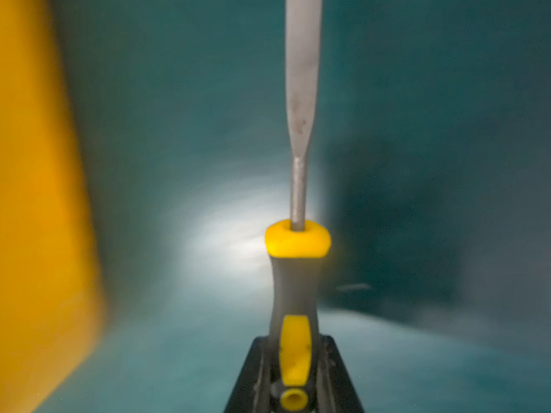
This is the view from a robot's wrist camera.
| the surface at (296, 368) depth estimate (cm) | 7 |
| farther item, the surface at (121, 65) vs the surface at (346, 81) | surface at (121, 65) |
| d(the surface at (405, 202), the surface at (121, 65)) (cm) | 12 |
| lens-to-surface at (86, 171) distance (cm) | 13 |
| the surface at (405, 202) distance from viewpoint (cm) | 9 |
